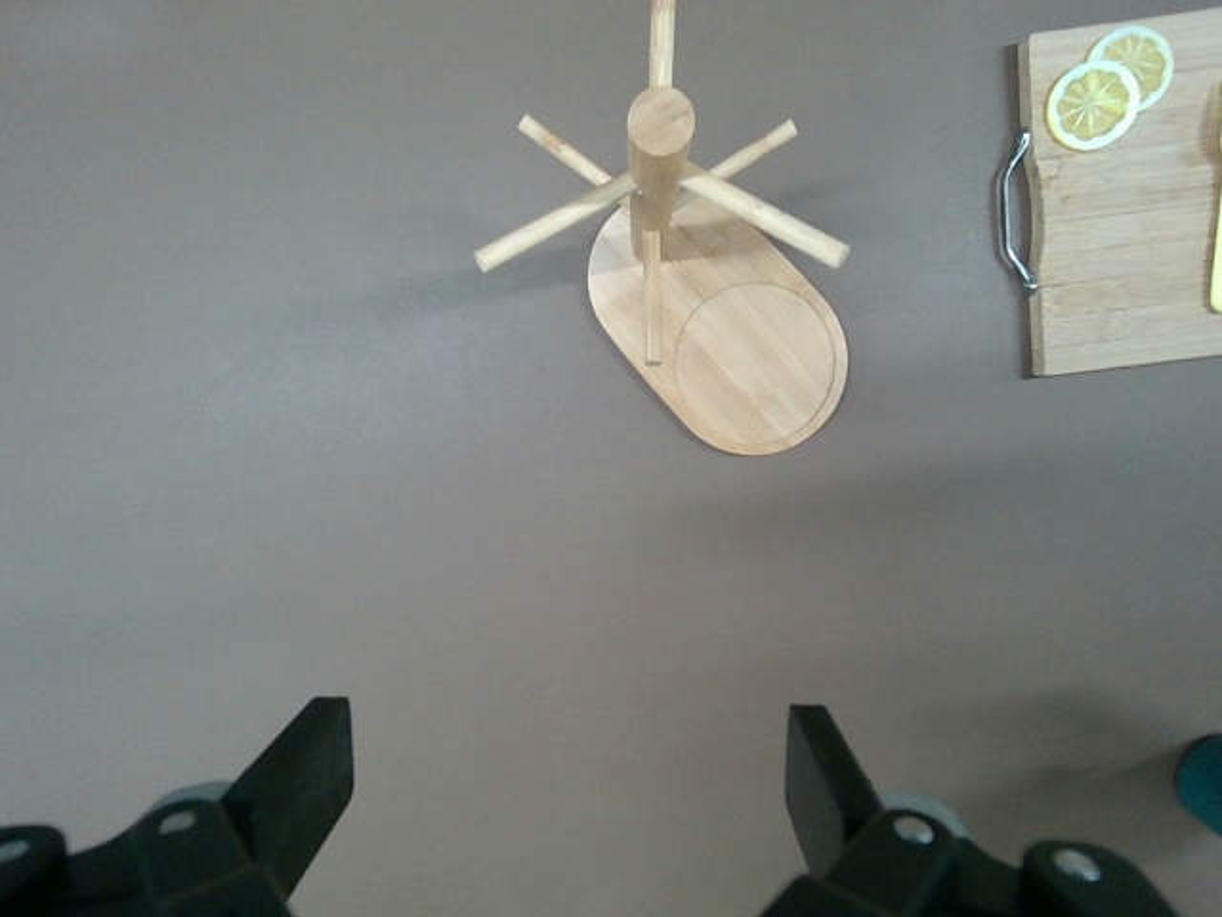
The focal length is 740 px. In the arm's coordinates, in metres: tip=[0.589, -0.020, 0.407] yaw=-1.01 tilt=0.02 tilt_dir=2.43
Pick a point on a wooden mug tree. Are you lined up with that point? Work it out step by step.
Wooden mug tree: pixel (716, 287)
Spot straight below the gripper: (615, 496)
Gap right in the image ~ 0.078 m
Gap up in the image ~ 0.156 m
Image right, in the arm's axes = (cos(yaw), sin(yaw)) = (cos(-1.01), sin(-1.01)) = (0.532, -0.847)
Image up, in the arm's axes = (-sin(yaw), cos(yaw)) = (0.847, 0.532)
Move = gap right * image right + gap up * image up = 0.078 * (0.532, -0.847) + 0.156 * (0.847, 0.532) = (0.174, 0.017) m
New position = tip + move = (0.589, -0.020) + (0.174, 0.017) = (0.763, -0.003) m
Length of the move = sqrt(0.174**2 + 0.017**2) = 0.175 m
Lined up (within 0.02 m)? 0.175 >= 0.02, so no
